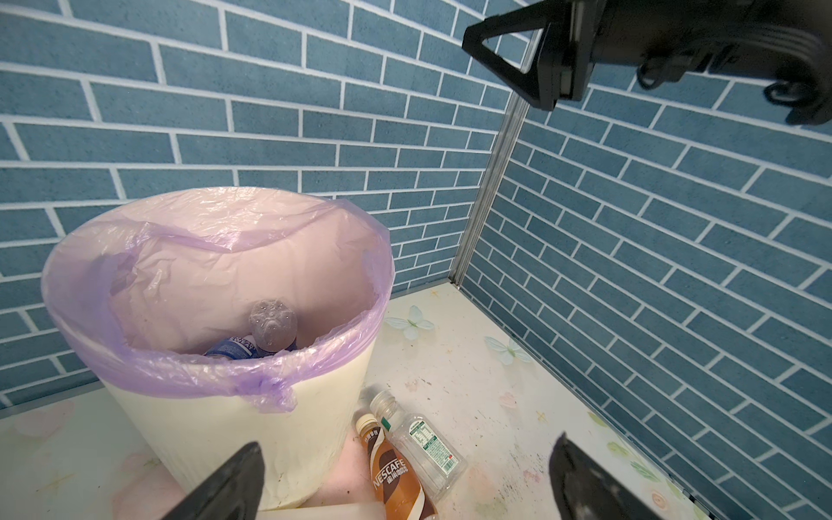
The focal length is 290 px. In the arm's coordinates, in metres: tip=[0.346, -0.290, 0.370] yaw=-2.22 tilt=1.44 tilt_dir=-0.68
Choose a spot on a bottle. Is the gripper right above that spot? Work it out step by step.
Bottle: at (397, 486)
Where the gripper would land: below the picture
Gap right in the picture ≈ 0.065 m
Gap up in the picture ≈ 0.122 m
Picture right, in the arm's axes = (cos(yaw), sin(yaw)) = (cos(-2.22), sin(-2.22)) = (-0.605, -0.797)
Picture up, in the arm's axes = (-sin(yaw), cos(yaw)) = (0.797, -0.605)
Move = gap right * picture right + gap up * picture up = 0.065 * (-0.605, -0.797) + 0.122 * (0.797, -0.605) = (0.058, -0.126) m
Target = tip + move = (0.346, -0.290) + (0.058, -0.126) = (0.404, -0.416) m
Distance to move = sqrt(0.058^2 + (-0.126)^2) = 0.139 m
Lined up (within 0.02 m)? 0.139 >= 0.02, so no
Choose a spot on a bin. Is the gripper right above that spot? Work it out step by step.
Bin: at (157, 277)
Where the gripper would land: below the picture
Gap right in the picture ≈ -0.242 m
Gap up in the picture ≈ 0.224 m
Picture right, in the arm's axes = (cos(yaw), sin(yaw)) = (cos(-2.22), sin(-2.22)) = (-0.605, -0.797)
Picture up, in the arm's axes = (-sin(yaw), cos(yaw)) = (0.797, -0.605)
Move = gap right * picture right + gap up * picture up = -0.242 * (-0.605, -0.797) + 0.224 * (0.797, -0.605) = (0.325, 0.057) m
Target = tip + move = (0.346, -0.290) + (0.325, 0.057) = (0.671, -0.233) m
Distance to move = sqrt(0.325^2 + 0.057^2) = 0.330 m
Lined up (within 0.02 m)? 0.330 >= 0.02, so no
